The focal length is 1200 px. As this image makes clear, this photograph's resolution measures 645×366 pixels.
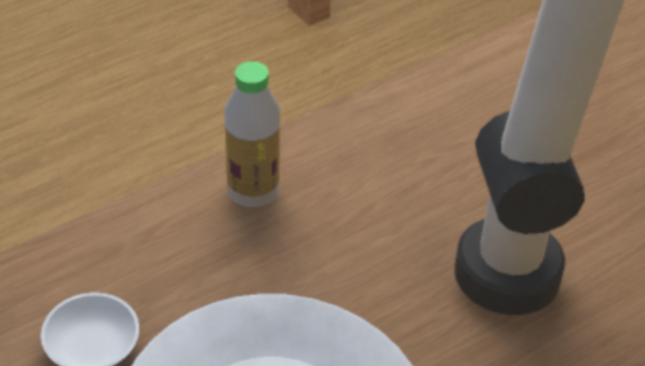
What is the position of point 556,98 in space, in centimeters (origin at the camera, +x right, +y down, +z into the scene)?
(17.7, -6.5, 93.7)

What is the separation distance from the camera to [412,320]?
1085 millimetres

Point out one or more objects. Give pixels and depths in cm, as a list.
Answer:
- bottle [252, 138]: 111.0 cm
- bowl [90, 332]: 105.5 cm

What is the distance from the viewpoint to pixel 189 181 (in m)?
1.198

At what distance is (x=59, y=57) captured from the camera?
2.761m

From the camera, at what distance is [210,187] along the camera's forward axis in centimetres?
119.3

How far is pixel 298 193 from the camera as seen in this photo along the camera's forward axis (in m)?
1.191

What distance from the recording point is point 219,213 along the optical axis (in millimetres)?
1168

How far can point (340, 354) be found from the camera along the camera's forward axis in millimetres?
1043

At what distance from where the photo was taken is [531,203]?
99.9 cm
